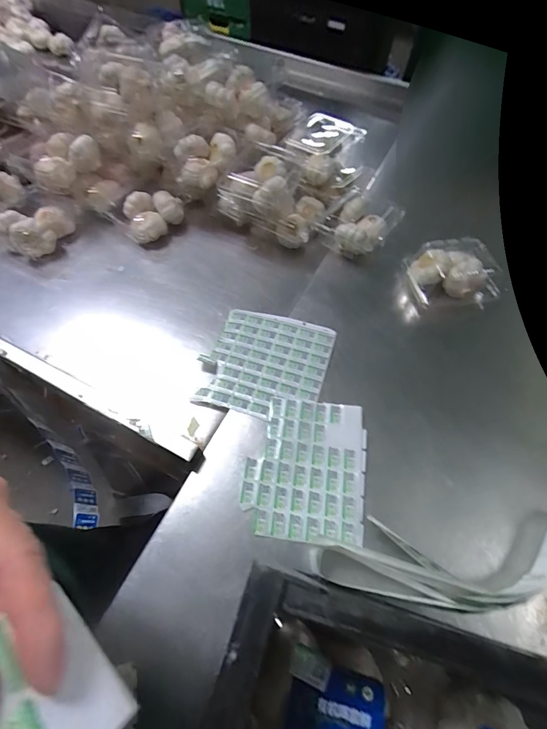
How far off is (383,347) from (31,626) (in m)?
0.490

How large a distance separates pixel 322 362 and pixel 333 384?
0.124ft

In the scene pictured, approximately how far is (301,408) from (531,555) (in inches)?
12.03

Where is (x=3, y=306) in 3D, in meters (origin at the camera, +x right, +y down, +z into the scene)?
(-0.439, -0.094, 0.546)

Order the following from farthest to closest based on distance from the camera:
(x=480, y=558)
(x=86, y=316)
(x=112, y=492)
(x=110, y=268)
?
(x=112, y=492) > (x=110, y=268) > (x=86, y=316) > (x=480, y=558)

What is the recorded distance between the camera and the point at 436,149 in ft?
2.597

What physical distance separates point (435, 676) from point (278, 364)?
351 millimetres

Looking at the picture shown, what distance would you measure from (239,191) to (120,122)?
0.761 feet

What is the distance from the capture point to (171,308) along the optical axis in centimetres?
55.1

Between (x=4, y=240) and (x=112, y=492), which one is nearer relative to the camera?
(x=4, y=240)

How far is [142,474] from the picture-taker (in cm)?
115.8

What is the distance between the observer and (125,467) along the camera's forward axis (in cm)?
115.0

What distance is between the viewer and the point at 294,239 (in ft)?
1.910

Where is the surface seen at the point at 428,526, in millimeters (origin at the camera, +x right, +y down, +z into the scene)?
(184, 192, 399)

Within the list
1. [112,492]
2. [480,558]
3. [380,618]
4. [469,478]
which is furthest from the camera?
[112,492]

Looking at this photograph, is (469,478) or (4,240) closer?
(469,478)

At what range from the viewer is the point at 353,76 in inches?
37.69

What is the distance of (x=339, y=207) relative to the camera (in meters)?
0.608

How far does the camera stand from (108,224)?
0.628 meters

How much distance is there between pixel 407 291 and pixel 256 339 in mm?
274

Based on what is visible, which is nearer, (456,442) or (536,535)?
(536,535)

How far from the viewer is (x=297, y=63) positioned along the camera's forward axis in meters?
0.848

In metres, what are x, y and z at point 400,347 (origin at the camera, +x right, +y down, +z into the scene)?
(0.197, -0.026, 0.520)
